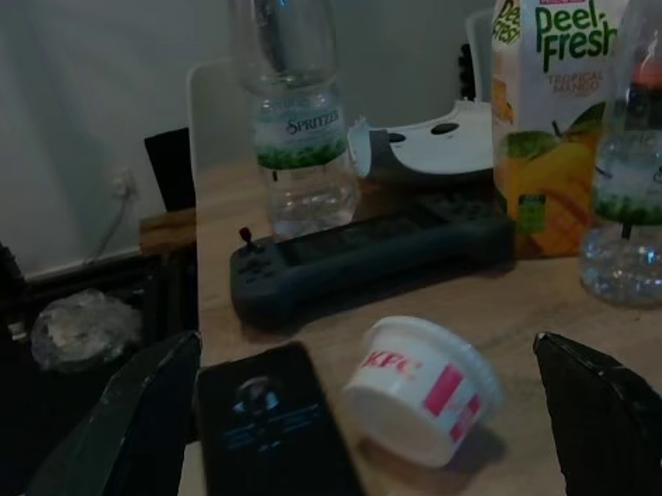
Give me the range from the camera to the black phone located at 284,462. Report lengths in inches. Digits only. 10.5
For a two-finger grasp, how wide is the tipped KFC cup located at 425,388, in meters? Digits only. 0.060
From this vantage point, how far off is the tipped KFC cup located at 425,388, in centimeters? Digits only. 23.8
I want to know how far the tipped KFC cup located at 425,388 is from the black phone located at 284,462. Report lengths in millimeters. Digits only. 80
